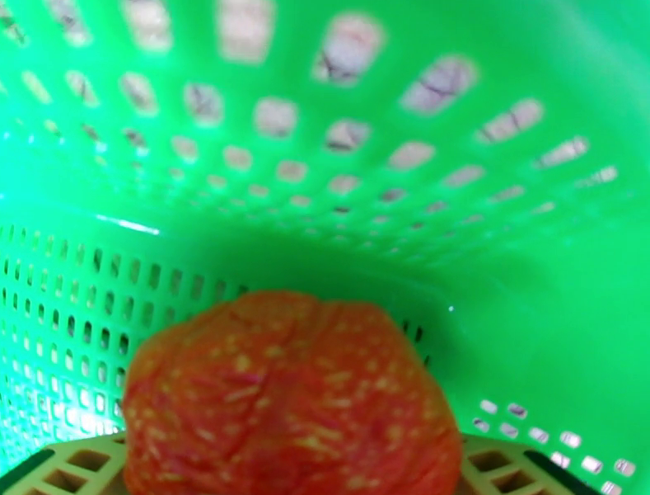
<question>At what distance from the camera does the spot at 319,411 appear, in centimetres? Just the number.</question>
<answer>6.3</answer>
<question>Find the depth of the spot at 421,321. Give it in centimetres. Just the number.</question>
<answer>11.9</answer>
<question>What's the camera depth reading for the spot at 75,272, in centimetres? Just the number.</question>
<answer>9.3</answer>
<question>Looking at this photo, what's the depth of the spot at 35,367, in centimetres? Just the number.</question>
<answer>9.1</answer>
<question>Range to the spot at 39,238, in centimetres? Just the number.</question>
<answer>8.9</answer>
